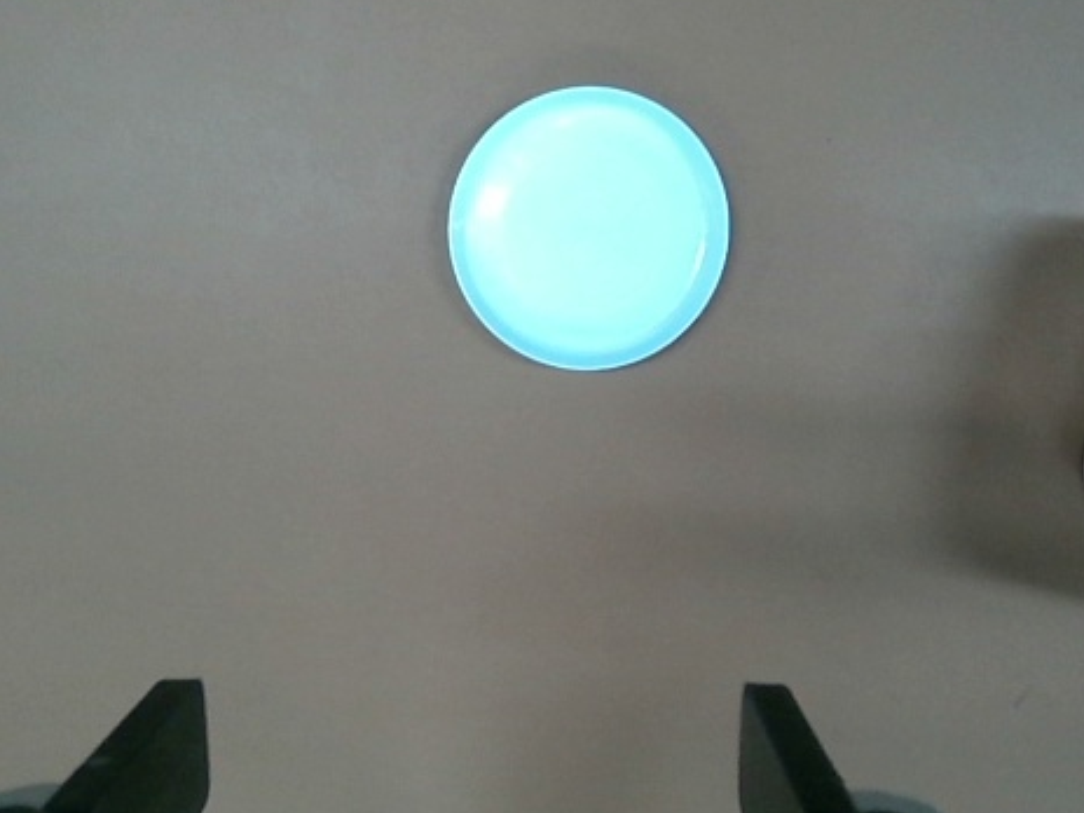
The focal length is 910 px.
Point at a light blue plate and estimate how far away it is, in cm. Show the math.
Location: (586, 212)
Edges: (588, 87), (588, 369)
Span in the image = 369 - 87 = 282 px
True span ≈ 18.5 cm
Depth = focal length × true span / span in the image = 910 × 18.5 / 282 = 59.7 cm
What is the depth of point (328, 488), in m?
0.650
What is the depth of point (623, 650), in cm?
65.9
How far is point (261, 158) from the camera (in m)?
0.620
